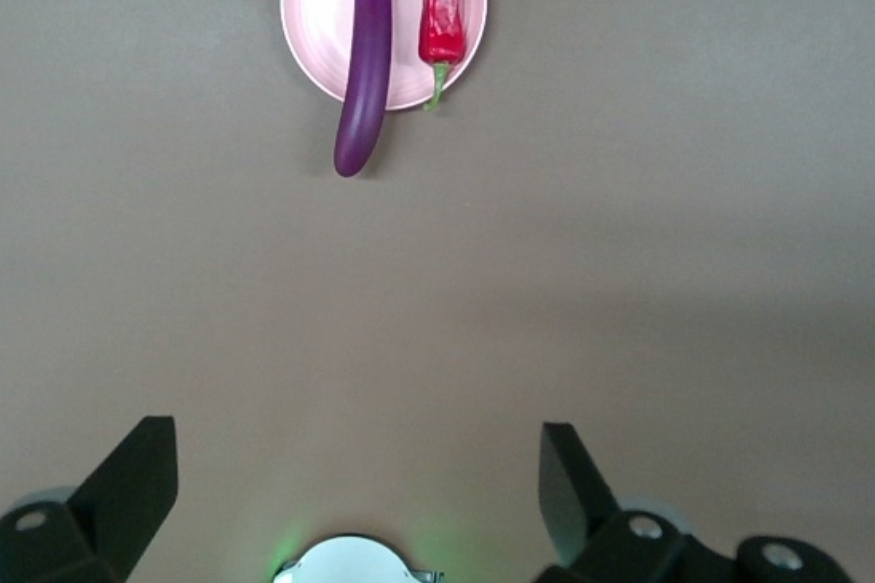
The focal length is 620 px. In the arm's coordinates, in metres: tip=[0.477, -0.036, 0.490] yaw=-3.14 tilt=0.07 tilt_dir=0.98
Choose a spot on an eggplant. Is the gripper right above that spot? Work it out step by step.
Eggplant: pixel (366, 96)
Where the gripper would land: (406, 215)
Error right in the picture ~ -0.033 m
Error up in the picture ~ 0.119 m
Picture right, in the arm's axes = (cos(yaw), sin(yaw)) = (cos(-3.14), sin(-3.14)) = (-1.000, -0.002)
Picture up, in the arm's axes = (-sin(yaw), cos(yaw)) = (0.002, -1.000)
Move = error right * picture right + error up * picture up = -0.033 * (-1.000, -0.002) + 0.119 * (0.002, -1.000) = (0.033, -0.119) m
Goal = tip + move = (0.477, -0.036) + (0.033, -0.119) = (0.510, -0.155) m
Length of the move = sqrt(0.033**2 + (-0.119)**2) = 0.123 m
Lined up (within 0.02 m)? 0.123 >= 0.02, so no
